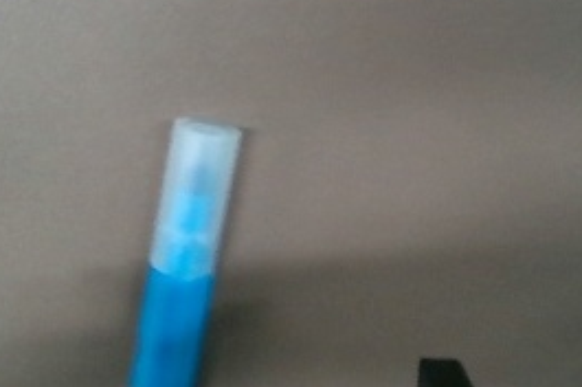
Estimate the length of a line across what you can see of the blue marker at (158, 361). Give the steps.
Physical span ≈ 1.7 cm
Opposite edges: (131, 357), (198, 369)
Span in the image = √((198 − 131)² + (369 − 357)²) = 68 px
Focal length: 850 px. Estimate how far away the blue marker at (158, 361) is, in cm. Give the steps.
Distance = focal length × physical span / span in the image = 850 × 1.7 / 68 = 21.2 cm
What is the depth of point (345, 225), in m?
0.209
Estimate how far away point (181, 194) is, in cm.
20.6
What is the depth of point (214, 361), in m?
0.217
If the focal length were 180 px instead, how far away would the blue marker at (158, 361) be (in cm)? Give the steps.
Distance = focal length × physical span / span in the image = 180 × 1.7 / 68 = 4.5 cm
